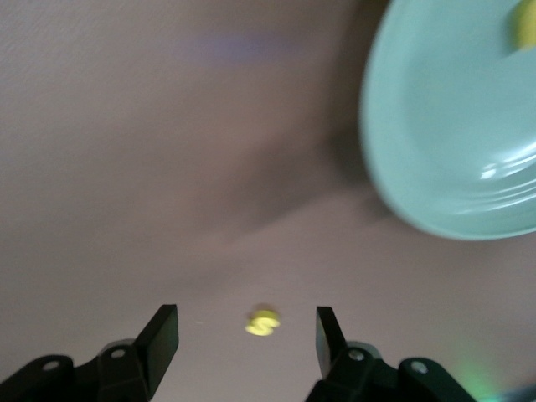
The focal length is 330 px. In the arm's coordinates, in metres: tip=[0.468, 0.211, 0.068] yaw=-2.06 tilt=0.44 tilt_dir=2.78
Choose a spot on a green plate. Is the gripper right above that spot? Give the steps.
Green plate: at (452, 141)
Going straight down, the gripper lands at: (246, 231)
Offset right in the picture: about 0.126 m
Offset up in the picture: about 0.065 m
Picture right, in the arm's axes = (cos(yaw), sin(yaw)) = (cos(-2.06), sin(-2.06)) = (-0.470, -0.883)
Picture up, in the arm's axes = (-sin(yaw), cos(yaw)) = (0.883, -0.470)
Move = offset right * picture right + offset up * picture up = 0.126 * (-0.470, -0.883) + 0.065 * (0.883, -0.470) = (-0.002, -0.142) m
Goal = tip + move = (0.468, 0.211) + (-0.002, -0.142) = (0.466, 0.069) m
Length of the move = sqrt((-0.002)^2 + (-0.142)^2) = 0.142 m
Lined up (within 0.02 m)? 0.142 >= 0.02, so no
